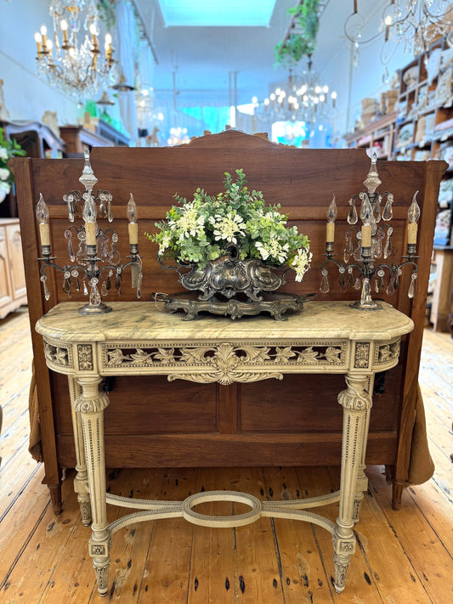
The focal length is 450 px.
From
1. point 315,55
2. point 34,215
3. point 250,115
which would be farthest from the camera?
point 250,115

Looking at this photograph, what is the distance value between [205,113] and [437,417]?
1222cm

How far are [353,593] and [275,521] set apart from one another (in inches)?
16.8

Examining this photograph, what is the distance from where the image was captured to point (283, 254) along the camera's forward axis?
143cm

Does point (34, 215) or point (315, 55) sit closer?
point (34, 215)

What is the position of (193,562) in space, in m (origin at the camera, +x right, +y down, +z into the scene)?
(-0.12, 0.94, 1.61)

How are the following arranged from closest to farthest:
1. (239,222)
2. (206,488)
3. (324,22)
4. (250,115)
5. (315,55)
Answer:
(239,222) → (206,488) → (324,22) → (315,55) → (250,115)

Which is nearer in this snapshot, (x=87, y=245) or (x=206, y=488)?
(x=87, y=245)

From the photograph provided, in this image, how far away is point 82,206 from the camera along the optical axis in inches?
65.2

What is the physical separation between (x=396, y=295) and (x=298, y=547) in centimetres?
104

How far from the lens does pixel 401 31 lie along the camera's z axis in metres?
3.24

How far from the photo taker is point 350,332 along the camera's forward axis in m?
1.34

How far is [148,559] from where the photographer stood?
1.62 metres

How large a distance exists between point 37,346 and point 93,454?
0.55 m

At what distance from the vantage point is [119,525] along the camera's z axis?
158 centimetres

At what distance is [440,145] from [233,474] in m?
4.26

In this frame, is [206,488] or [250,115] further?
[250,115]

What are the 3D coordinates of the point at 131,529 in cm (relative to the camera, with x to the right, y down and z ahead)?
(-38, 91, 179)

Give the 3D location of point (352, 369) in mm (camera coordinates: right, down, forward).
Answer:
(392, 209, 1391)

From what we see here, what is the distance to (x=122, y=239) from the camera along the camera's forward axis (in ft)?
5.56

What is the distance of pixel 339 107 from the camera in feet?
30.8

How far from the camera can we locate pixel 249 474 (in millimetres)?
2152

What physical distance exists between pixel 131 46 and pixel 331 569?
693cm
